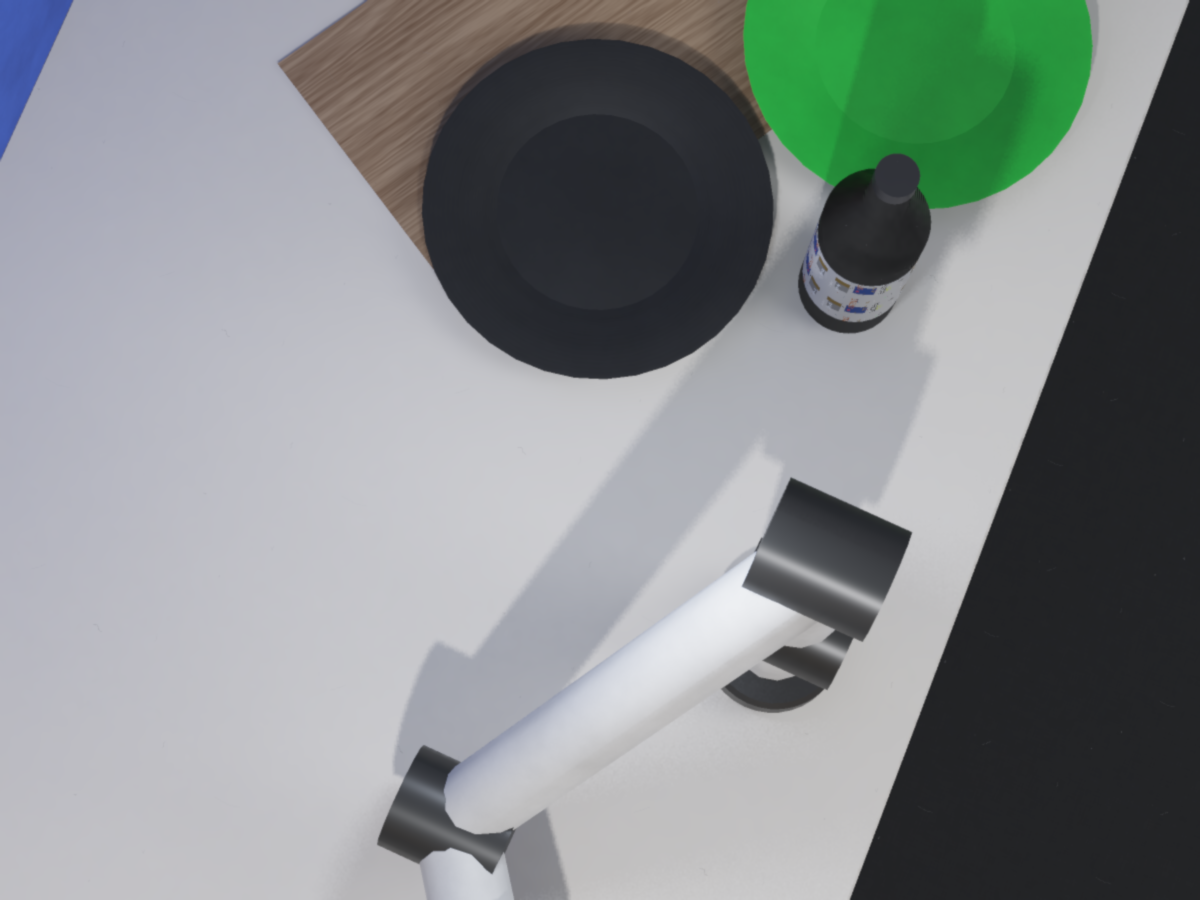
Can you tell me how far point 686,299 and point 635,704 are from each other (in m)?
0.41

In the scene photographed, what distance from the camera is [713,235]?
86.81 inches

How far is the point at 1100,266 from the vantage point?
3.15m

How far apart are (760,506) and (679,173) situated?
0.860 ft

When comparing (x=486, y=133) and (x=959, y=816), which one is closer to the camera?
(x=486, y=133)

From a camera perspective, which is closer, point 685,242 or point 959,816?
point 685,242

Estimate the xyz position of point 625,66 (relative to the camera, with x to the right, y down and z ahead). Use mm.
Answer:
(19, -292, 2222)

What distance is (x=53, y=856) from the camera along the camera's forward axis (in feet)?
6.95

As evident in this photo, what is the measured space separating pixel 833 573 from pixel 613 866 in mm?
428

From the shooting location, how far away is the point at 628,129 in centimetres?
222.3

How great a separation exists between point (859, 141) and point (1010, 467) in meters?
0.27

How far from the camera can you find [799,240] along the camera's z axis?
2.22 meters

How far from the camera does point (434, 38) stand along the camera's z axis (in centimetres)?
223.6

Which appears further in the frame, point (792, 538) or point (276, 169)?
point (276, 169)

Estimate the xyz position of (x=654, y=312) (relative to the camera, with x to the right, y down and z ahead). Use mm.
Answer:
(41, -103, 2193)

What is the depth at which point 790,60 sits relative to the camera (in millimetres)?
2230

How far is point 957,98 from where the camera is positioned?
7.329 ft
